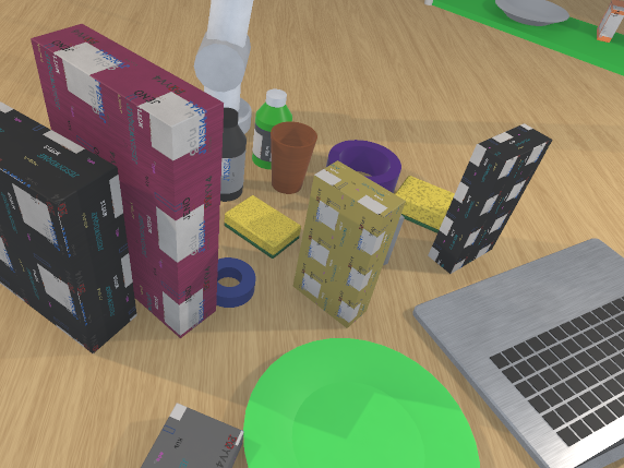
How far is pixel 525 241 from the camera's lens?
791 millimetres

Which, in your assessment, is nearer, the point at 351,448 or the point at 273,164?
the point at 351,448

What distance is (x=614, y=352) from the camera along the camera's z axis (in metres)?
0.649

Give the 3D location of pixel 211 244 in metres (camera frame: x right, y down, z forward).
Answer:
(-0.103, 0.011, 0.526)

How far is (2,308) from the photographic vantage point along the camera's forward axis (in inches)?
22.34

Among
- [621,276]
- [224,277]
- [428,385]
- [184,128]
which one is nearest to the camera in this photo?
[184,128]

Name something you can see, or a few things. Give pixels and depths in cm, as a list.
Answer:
- plate (357, 427): 53.5 cm
- box (488, 195): 62.8 cm
- sponge (424, 203): 76.6 cm

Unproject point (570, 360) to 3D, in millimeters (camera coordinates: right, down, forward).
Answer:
(289, 143, 629)

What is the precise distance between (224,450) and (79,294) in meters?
0.198

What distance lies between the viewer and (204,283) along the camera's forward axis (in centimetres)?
55.6

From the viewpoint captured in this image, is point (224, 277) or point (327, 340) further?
point (224, 277)

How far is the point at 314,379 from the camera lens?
0.562m

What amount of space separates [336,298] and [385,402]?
0.406ft

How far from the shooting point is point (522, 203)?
857 millimetres

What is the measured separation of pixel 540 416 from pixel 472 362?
8.1 centimetres

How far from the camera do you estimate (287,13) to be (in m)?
1.298

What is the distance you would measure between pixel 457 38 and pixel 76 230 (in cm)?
113.3

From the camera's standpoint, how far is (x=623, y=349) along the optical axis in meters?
0.655
